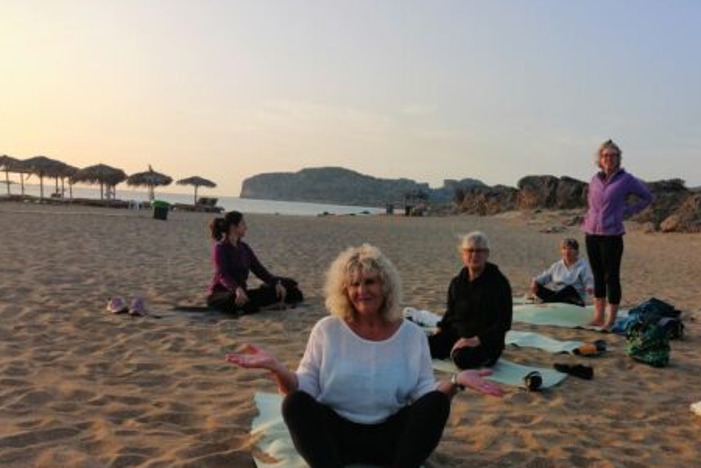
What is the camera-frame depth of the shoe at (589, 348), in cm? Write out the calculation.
Edge pixels: (572, 353), (606, 345)
Actual size across the view ≈ 31.4 cm
Size in pixels = √((606 - 572)² + (353 - 345)²) = 35 px
Focal length ≈ 680 px
Distance = focal length · actual size / size in pixels = 680 · 31.4 / 35 = 610.1 cm
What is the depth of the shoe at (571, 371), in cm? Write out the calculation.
Edge pixels: (553, 365), (594, 374)
Actual size across the view ≈ 33.4 cm
Size in pixels = √((594 - 553)² + (374 - 365)²) = 42 px
Distance = focal length · actual size / size in pixels = 680 · 33.4 / 42 = 540.8 cm
